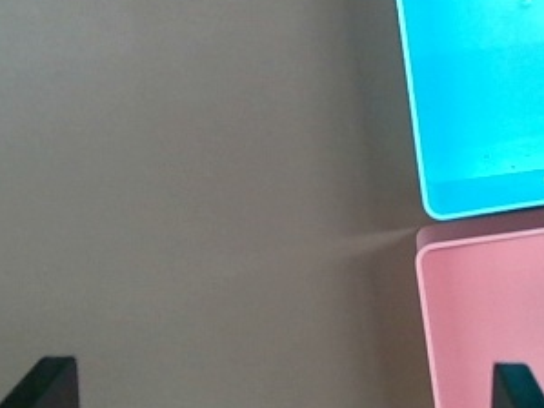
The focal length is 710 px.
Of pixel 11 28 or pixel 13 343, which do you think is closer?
pixel 11 28

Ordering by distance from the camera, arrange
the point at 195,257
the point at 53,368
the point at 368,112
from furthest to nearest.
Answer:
1. the point at 195,257
2. the point at 368,112
3. the point at 53,368

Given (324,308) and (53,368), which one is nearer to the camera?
(53,368)

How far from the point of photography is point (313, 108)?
62.7cm

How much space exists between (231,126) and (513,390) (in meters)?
0.520

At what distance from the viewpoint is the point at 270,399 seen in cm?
67.9

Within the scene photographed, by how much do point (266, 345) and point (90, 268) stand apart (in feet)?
0.579

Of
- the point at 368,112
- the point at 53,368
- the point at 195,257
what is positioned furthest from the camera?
the point at 195,257

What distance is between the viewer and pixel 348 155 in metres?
0.631

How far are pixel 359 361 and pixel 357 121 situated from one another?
0.221m

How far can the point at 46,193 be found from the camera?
0.667 meters

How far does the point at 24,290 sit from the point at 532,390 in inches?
24.26

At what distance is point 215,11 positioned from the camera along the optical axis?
62.1 centimetres

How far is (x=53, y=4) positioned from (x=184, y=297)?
0.954ft

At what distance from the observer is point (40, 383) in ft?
0.475

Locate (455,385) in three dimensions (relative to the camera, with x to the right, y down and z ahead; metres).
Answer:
(0.170, 0.165, 0.655)

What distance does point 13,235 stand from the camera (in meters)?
0.677

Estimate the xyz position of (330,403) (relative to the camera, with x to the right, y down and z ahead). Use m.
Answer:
(0.056, 0.182, 0.673)

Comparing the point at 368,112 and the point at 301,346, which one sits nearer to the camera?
the point at 368,112

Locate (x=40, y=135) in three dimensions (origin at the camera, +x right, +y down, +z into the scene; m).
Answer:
(-0.208, -0.064, 0.658)

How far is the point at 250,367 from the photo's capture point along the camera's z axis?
675 mm

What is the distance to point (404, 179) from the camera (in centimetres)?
63.0

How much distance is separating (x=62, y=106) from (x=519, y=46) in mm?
416
